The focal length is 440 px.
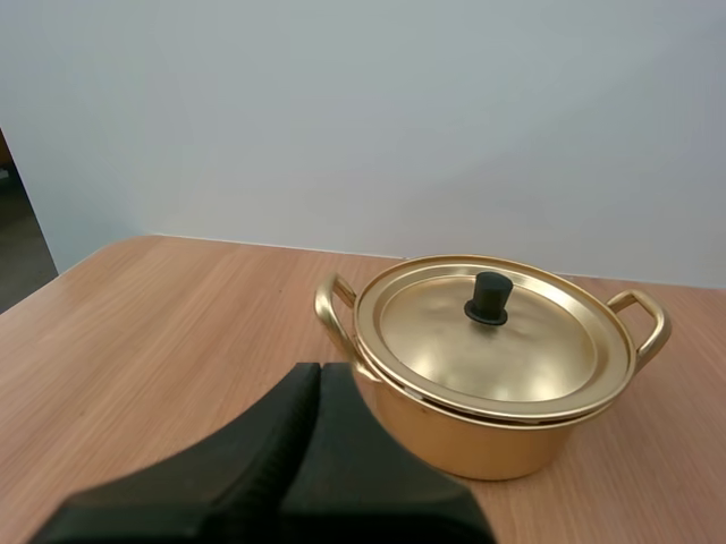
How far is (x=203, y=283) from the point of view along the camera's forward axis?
0.43 meters

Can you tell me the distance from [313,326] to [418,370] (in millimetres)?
161

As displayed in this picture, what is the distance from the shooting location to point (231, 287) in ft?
1.40

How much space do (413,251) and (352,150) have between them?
0.426 ft

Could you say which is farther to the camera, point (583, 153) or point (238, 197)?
point (238, 197)

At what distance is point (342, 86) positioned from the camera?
42.1 cm

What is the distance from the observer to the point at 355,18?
1.284ft

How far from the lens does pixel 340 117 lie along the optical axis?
0.43m

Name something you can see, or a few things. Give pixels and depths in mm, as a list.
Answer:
- single knob (488, 296): 260 mm

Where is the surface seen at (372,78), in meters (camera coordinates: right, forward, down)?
(0.001, 0.415, -0.182)

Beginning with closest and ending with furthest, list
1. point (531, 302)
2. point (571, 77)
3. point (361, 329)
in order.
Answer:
point (361, 329)
point (531, 302)
point (571, 77)

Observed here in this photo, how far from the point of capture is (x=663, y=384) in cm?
33.5

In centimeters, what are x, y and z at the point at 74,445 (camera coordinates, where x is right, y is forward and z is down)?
(-17.7, 26.1, 10.5)

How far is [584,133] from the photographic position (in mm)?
417

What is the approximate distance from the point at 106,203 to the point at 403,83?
371mm

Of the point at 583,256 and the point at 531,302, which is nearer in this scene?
the point at 531,302

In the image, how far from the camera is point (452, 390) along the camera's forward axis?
0.22 meters

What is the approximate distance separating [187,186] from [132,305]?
0.16 metres
